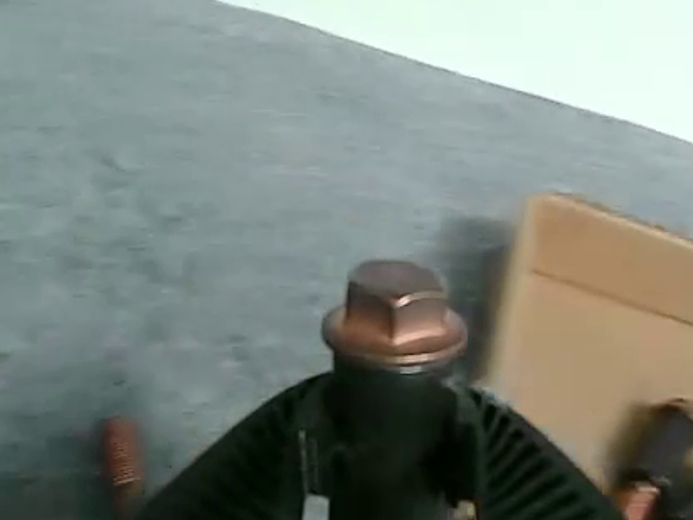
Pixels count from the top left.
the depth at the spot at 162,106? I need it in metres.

The spot at 162,106 sits about 0.369 m away.

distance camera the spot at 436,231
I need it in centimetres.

About 34.3 cm.

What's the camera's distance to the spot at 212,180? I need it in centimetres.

I'd say 33.6 cm.

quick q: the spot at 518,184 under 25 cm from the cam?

no

